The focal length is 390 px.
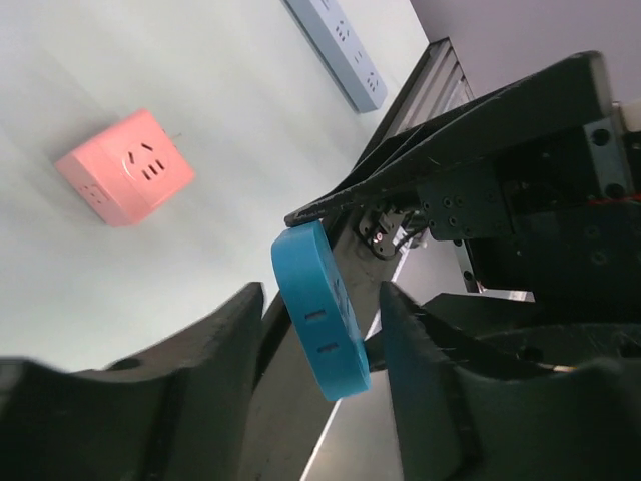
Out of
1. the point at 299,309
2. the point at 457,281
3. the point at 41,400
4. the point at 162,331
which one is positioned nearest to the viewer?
the point at 41,400

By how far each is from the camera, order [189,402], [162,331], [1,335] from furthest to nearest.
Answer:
[162,331] > [1,335] > [189,402]

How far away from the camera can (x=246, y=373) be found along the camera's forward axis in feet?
0.408

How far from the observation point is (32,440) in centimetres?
4.0

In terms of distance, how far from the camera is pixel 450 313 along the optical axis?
0.614 ft

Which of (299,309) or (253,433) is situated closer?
(299,309)

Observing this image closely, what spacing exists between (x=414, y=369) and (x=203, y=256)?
29.4 cm

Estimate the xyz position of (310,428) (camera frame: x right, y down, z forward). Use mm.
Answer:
(-15, 211, 444)

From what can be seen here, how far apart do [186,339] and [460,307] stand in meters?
0.141

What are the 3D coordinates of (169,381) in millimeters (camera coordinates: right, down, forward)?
(-26, 23, 65)

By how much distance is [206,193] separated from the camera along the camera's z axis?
0.360 meters

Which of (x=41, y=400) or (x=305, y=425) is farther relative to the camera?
(x=305, y=425)

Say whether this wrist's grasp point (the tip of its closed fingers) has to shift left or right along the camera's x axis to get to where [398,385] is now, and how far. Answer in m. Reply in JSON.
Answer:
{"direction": "right", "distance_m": 0.024}

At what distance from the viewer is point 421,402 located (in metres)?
0.090

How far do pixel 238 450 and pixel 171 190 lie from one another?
8.25 inches

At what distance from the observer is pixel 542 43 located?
1.991 ft

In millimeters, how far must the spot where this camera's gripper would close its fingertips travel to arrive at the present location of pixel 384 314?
26

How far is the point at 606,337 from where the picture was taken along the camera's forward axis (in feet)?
0.453

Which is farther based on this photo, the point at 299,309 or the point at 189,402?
the point at 299,309

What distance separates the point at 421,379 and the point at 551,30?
0.692 metres

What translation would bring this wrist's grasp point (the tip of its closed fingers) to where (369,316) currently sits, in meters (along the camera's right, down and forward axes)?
(0.061, 0.078, 0.365)

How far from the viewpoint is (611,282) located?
0.509 ft

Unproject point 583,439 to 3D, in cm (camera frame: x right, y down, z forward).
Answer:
(2.6, 2.0, 3.9)

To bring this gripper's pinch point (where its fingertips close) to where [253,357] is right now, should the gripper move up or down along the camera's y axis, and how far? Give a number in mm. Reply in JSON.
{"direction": "down", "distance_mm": 22}

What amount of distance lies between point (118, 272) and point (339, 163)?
281 mm

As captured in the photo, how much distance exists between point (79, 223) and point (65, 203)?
0.017 meters

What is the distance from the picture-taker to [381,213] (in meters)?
0.512
